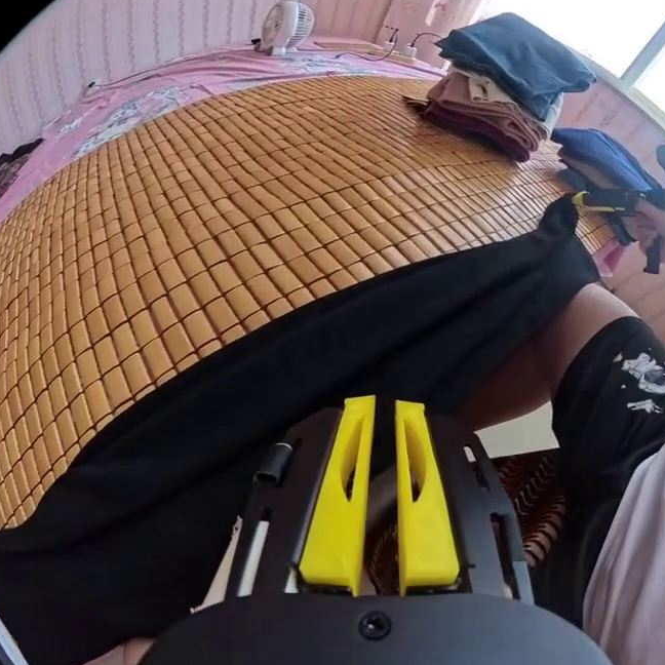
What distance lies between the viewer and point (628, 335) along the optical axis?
283 millimetres

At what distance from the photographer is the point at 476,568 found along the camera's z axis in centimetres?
4.5

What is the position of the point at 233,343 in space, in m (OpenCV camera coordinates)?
(-0.096, 0.008, 0.278)

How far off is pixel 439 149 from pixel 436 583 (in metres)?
0.701

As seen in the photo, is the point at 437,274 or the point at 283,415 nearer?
the point at 283,415

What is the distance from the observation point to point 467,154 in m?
0.550

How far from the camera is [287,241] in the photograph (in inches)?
14.45

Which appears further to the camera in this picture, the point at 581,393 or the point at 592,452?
the point at 581,393

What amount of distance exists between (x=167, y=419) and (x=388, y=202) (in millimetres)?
402

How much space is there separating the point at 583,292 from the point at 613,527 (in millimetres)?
404

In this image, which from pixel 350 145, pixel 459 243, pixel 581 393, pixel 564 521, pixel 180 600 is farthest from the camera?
pixel 350 145

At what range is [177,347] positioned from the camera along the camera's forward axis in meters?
0.290

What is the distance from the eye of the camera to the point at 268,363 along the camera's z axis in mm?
270

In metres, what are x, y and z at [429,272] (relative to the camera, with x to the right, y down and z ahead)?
(0.114, -0.076, 0.337)

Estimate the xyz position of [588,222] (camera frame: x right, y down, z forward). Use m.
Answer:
(0.599, -0.318, 0.517)

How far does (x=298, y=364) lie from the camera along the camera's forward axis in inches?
10.76

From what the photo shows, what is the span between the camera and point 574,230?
1.508ft

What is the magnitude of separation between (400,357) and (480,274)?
6.72 inches

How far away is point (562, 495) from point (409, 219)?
44.3cm

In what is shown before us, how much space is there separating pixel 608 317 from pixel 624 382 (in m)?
0.137

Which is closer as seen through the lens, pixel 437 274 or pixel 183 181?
pixel 437 274

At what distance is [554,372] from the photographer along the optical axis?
376 mm

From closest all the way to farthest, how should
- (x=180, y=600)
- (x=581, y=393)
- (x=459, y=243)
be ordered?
(x=180, y=600) → (x=581, y=393) → (x=459, y=243)
